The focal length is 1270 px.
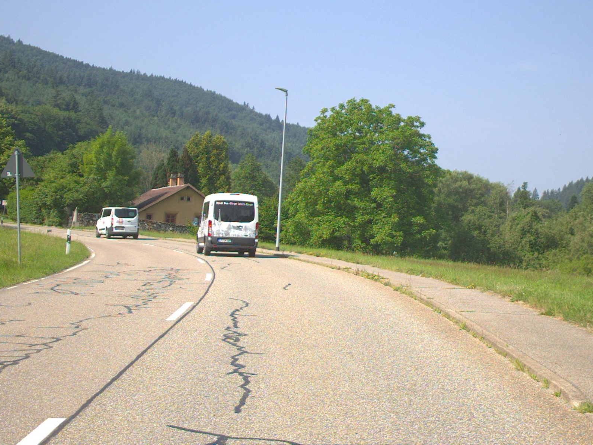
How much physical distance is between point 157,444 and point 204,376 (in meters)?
3.31

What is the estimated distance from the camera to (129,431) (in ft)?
28.3

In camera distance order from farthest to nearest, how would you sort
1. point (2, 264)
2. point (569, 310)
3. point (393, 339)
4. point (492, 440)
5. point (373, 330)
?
point (2, 264)
point (569, 310)
point (373, 330)
point (393, 339)
point (492, 440)

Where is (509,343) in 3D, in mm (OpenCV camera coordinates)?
(2311, 1308, 13761)

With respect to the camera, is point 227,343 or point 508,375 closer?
point 508,375

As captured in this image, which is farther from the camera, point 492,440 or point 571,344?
point 571,344

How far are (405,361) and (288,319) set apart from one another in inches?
202

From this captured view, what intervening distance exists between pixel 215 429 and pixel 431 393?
2.43 m

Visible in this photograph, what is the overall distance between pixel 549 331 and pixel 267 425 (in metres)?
7.34

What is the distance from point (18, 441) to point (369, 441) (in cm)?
231

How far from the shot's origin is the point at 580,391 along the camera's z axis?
10094mm

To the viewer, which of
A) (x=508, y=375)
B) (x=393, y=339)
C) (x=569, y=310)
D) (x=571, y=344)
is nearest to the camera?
(x=508, y=375)

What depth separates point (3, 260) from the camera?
3013cm

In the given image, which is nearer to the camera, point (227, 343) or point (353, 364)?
point (353, 364)

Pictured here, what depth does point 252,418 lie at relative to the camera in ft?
30.1

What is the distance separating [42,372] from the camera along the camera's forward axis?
11674mm

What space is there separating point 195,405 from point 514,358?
13.9 feet

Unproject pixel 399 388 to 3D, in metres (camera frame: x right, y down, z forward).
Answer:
(0.88, 1.41, 10.89)

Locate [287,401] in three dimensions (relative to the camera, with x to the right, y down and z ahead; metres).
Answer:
(-0.07, 1.40, 10.05)

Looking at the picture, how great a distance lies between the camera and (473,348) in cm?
1403

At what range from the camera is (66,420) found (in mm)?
9108

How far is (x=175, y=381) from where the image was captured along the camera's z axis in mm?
11166

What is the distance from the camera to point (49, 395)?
1031 cm
